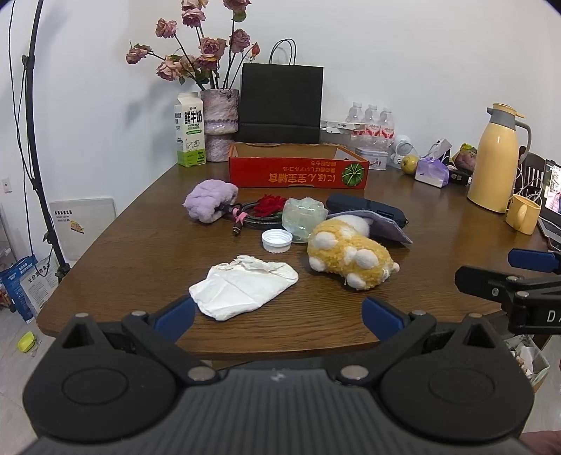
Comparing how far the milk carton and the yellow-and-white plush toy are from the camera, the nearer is the yellow-and-white plush toy.
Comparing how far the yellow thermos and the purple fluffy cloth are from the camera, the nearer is the purple fluffy cloth.
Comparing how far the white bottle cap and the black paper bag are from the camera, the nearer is the white bottle cap.
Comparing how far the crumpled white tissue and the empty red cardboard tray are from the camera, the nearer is the crumpled white tissue.
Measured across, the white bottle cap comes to 4.1 centimeters.
